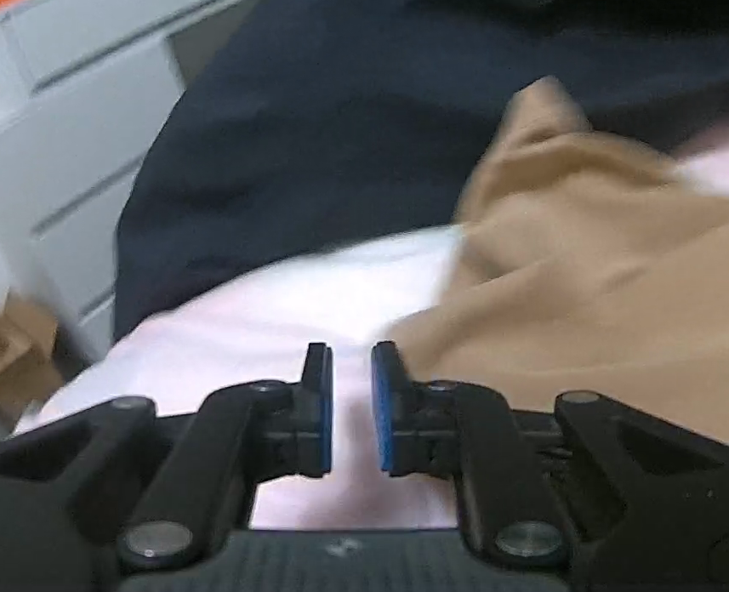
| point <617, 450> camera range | 8 cm |
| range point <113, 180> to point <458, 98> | 97 cm |
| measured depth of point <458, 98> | 27 cm |
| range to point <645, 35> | 24 cm |
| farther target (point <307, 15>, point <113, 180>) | point <113, 180> |
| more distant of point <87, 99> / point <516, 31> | point <87, 99> |
